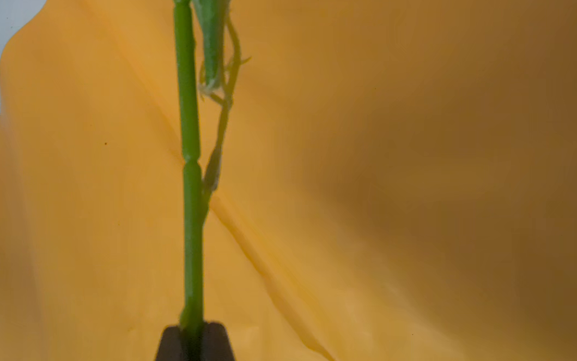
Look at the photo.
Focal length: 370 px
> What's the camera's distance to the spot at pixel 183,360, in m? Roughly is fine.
roughly 0.08 m
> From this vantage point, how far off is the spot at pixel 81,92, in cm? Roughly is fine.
roughly 22 cm
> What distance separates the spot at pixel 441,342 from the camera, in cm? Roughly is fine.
roughly 14 cm
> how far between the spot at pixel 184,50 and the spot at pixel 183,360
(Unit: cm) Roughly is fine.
roughly 6 cm
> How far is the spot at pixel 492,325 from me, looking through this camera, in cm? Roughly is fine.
roughly 14 cm
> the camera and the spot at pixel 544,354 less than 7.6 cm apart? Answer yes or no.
no
